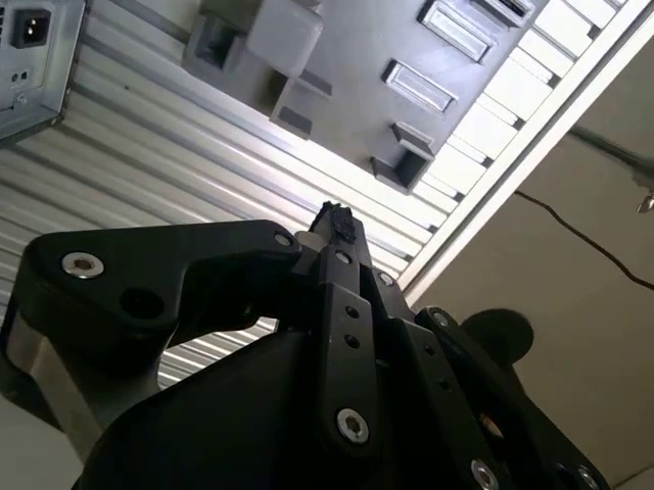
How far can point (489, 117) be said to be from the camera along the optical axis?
1.103 ft

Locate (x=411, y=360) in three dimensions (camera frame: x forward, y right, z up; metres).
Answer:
(0.085, 0.018, -0.025)

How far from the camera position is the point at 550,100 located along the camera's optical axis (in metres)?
0.329

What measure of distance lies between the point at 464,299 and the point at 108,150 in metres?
1.343

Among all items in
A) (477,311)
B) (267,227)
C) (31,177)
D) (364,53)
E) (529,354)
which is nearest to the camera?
(267,227)

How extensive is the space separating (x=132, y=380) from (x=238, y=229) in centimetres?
4.5

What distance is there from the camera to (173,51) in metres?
0.310

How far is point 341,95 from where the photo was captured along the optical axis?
321 millimetres

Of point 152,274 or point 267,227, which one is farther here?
point 267,227

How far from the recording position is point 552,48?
307 millimetres

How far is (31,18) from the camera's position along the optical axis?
26.3 centimetres

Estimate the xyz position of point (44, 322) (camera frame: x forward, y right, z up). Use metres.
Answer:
(0.066, -0.046, -0.013)

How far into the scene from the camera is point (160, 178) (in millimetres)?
365

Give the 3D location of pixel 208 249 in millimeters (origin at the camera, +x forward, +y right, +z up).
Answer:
(90, -26, -1)

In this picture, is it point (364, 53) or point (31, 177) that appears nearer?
point (364, 53)

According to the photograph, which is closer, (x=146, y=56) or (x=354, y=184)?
(x=146, y=56)

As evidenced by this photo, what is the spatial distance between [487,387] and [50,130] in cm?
39.1

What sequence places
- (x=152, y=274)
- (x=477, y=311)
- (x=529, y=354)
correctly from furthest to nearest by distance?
(x=529, y=354), (x=477, y=311), (x=152, y=274)

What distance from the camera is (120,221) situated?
0.388 meters

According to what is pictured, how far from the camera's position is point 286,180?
36.7cm

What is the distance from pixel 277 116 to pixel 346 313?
23.6 cm

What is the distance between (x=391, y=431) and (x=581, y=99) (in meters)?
0.353

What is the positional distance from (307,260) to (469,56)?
26.0 centimetres
